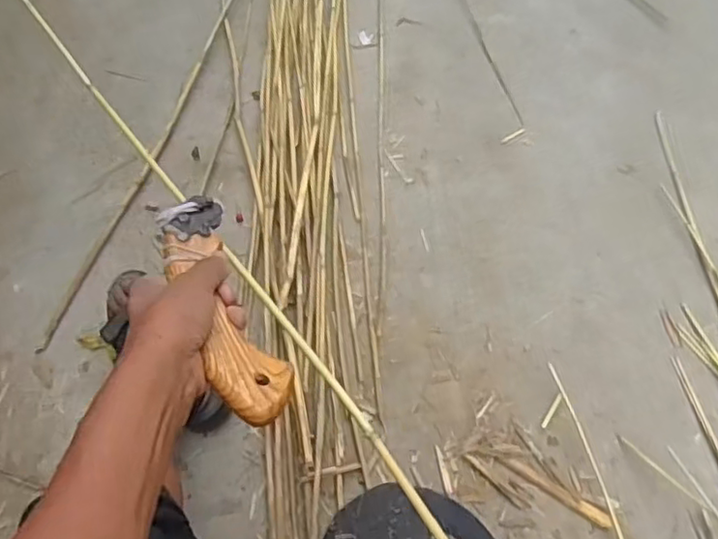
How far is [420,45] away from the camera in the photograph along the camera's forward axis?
126.1 cm

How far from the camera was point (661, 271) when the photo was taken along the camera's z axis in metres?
1.01

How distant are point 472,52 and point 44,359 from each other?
38.11 inches

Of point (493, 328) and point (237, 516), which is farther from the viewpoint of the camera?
point (493, 328)

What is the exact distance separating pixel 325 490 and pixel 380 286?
32.5 cm

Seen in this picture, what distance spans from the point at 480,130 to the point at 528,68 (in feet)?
0.63

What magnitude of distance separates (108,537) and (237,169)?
2.828 ft

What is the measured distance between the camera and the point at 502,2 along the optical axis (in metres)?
1.33

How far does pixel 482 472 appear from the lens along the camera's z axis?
855mm

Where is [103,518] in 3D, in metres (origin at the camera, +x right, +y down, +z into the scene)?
(-0.136, 0.132, 0.335)

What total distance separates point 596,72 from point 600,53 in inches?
2.04

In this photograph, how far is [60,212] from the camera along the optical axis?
42.91 inches

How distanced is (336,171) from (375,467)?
51.2 centimetres

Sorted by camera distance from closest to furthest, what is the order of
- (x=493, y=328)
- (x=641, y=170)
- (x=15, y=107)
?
(x=493, y=328), (x=641, y=170), (x=15, y=107)

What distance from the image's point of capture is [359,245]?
3.428 feet

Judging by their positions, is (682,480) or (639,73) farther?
(639,73)

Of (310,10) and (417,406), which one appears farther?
(310,10)

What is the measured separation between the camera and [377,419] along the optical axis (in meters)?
0.89

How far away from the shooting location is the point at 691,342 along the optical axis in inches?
37.17

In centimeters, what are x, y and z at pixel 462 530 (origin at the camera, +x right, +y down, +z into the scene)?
(8.1, 20.6, 49.9)

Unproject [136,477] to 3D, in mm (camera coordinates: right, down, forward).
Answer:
(-128, 119, 361)

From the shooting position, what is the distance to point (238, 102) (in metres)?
1.20

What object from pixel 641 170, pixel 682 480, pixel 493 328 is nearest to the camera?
pixel 682 480
